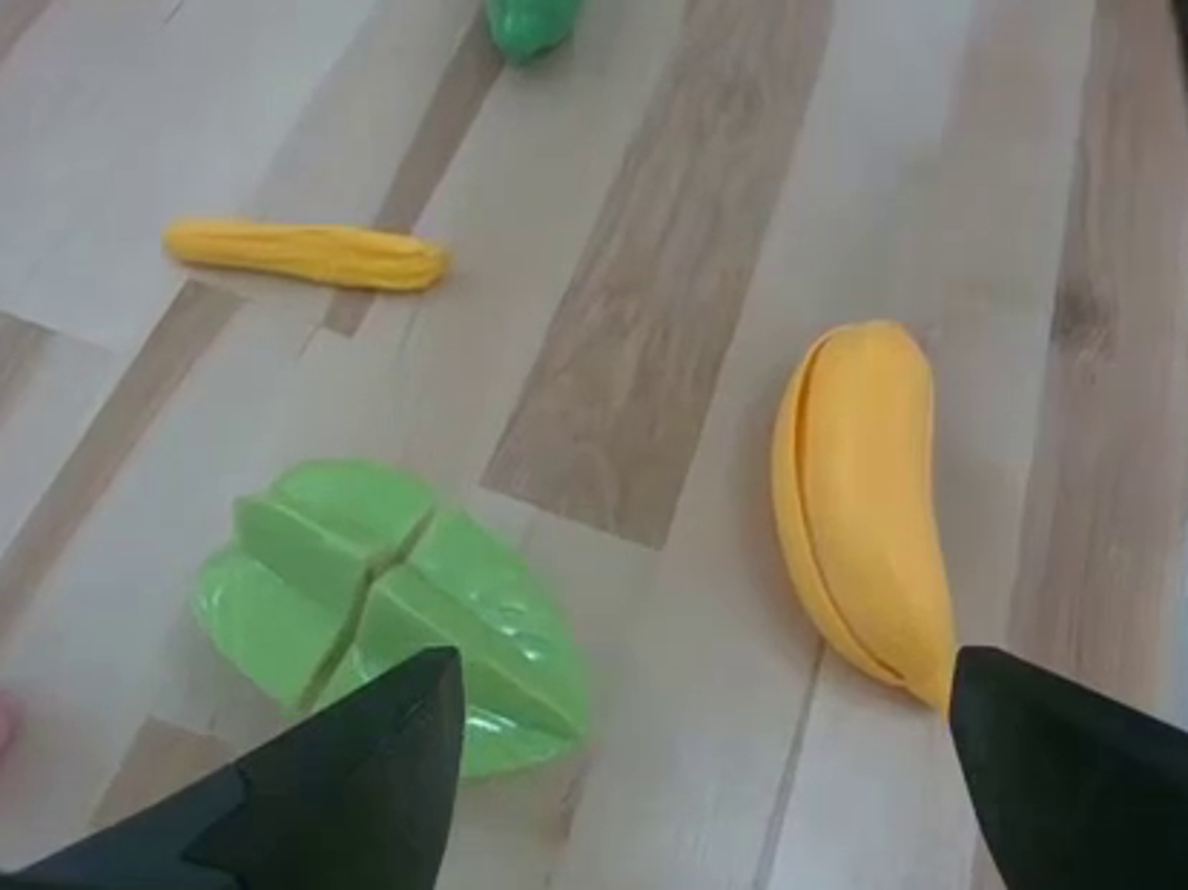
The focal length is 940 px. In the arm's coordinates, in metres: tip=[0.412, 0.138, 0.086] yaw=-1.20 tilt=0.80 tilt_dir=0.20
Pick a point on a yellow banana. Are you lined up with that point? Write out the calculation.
Yellow banana: pixel (853, 434)
Spot straight below the gripper: (595, 801)
Offset right in the image ~ 0.053 m
Offset up in the image ~ 0.077 m
Image right, in the arm's axes = (cos(yaw), sin(yaw)) = (cos(-1.20), sin(-1.20)) = (0.362, -0.932)
Image up, in the arm's axes = (-sin(yaw), cos(yaw)) = (0.932, 0.362)
Move = offset right * image right + offset up * image up = 0.053 * (0.362, -0.932) + 0.077 * (0.932, 0.362) = (0.091, -0.022) m
Goal = tip + move = (0.412, 0.138) + (0.091, -0.022) = (0.503, 0.116) m
Distance to move = sqrt(0.091**2 + (-0.022)**2) = 0.094 m
Lined up (within 0.02 m)? 0.094 >= 0.02, so no
